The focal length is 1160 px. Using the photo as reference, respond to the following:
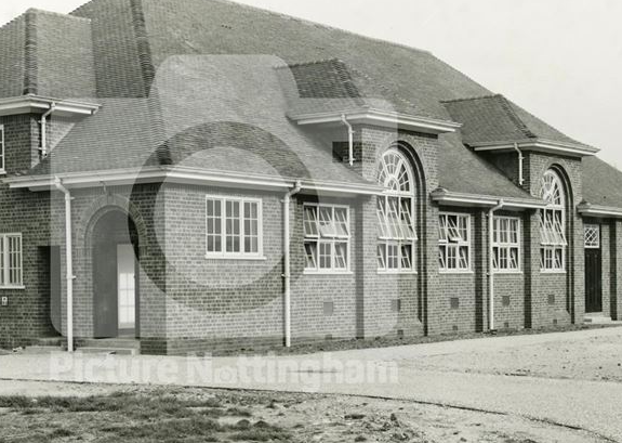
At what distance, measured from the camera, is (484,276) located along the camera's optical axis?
33937mm

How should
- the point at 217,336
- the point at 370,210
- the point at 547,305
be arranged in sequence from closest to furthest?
the point at 217,336, the point at 370,210, the point at 547,305

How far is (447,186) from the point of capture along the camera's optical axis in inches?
1268

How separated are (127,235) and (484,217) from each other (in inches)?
481

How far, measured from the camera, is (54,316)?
25036mm

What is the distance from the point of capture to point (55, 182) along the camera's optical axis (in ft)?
79.4

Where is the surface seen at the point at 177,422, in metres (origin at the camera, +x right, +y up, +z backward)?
(-1.50, -2.27, -13.00)

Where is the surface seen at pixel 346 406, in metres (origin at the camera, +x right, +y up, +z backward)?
(0.44, -2.30, -14.46)

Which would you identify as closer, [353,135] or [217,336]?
[217,336]

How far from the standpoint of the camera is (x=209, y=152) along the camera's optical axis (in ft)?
79.3

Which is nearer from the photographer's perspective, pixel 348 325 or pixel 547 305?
pixel 348 325

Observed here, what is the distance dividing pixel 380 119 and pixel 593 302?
14.9m

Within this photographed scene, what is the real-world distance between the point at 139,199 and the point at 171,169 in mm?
1135

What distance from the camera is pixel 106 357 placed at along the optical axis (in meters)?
22.4

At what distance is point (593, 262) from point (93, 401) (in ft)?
93.1

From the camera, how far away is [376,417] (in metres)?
13.4

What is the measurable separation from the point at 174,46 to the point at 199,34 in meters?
1.70

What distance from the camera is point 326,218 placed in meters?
27.5

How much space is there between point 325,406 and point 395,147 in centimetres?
1640

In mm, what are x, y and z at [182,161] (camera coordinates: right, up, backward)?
(-2576, 1193, -23061)

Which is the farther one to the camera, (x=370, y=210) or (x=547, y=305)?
(x=547, y=305)

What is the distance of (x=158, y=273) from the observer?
23.1 meters

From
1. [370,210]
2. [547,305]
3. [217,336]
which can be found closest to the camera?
[217,336]
